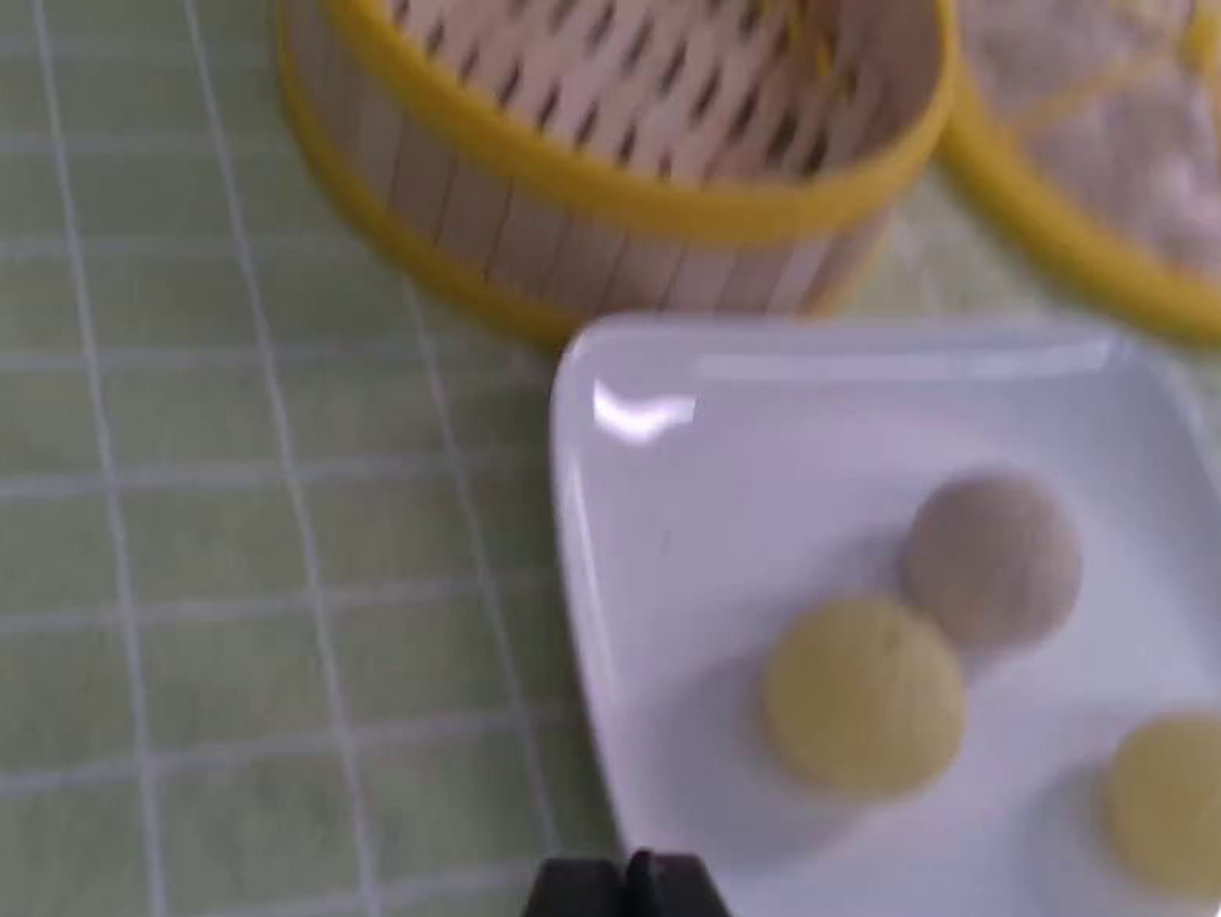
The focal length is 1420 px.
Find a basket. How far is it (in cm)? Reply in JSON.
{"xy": [494, 163], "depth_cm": 40.0}
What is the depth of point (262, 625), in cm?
37.2
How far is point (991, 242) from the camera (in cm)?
54.8
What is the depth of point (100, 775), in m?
0.338
